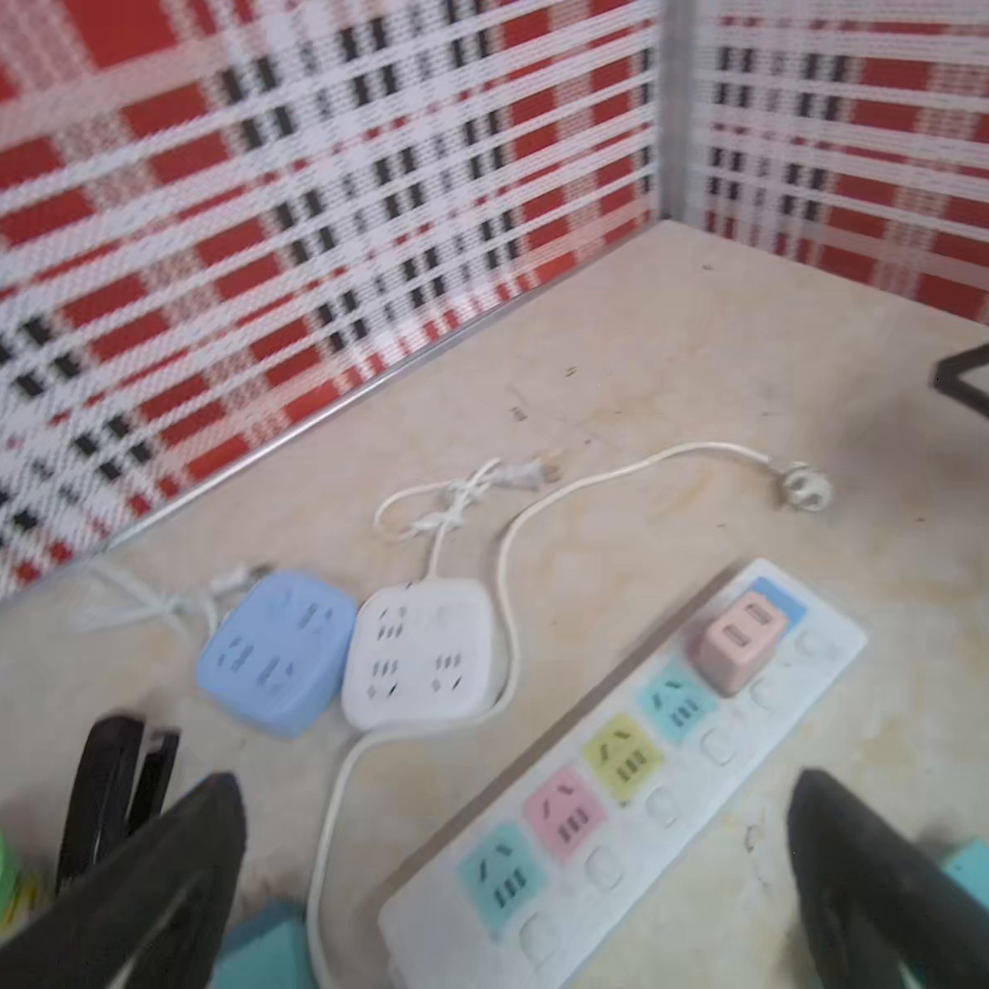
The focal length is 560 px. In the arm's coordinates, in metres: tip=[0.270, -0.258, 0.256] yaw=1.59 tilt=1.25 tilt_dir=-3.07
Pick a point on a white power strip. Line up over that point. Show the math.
White power strip: at (512, 904)
Going straight down, the gripper lands at: (600, 982)
Error right in the picture ≈ -0.037 m
Error up in the picture ≈ 0.027 m
Picture right, in the arm's axes = (cos(yaw), sin(yaw)) = (cos(1.59), sin(1.59)) = (-0.019, 1.000)
Picture up, in the arm's axes = (-sin(yaw), cos(yaw)) = (-1.000, -0.019)
Move = error right · picture right + error up · picture up = -0.037 · (-0.019, 1.000) + 0.027 · (-1.000, -0.019) = (-0.026, -0.038) m
New position = tip + move = (0.270, -0.258) + (-0.026, -0.038) = (0.244, -0.296) m
Distance to move = √((-0.026)² + (-0.038)²) = 0.046 m
Lined up before the move (within 0.02 m)? 0.046 ≥ 0.02, so no
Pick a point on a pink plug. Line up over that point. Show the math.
Pink plug: at (747, 630)
Going straight down, the gripper lands at: (600, 982)
Error right in the picture ≈ 0.097 m
Error up in the picture ≈ 0.125 m
Picture right, in the arm's axes = (cos(yaw), sin(yaw)) = (cos(1.59), sin(1.59)) = (-0.019, 1.000)
Picture up, in the arm's axes = (-sin(yaw), cos(yaw)) = (-1.000, -0.019)
Move = error right · picture right + error up · picture up = 0.097 · (-0.019, 1.000) + 0.125 · (-1.000, -0.019) = (-0.127, 0.095) m
New position = tip + move = (0.270, -0.258) + (-0.127, 0.095) = (0.143, -0.163) m
Distance to move = √((-0.127)² + 0.095²) = 0.159 m
Lined up before the move (within 0.02 m)? 0.159 ≥ 0.02, so no
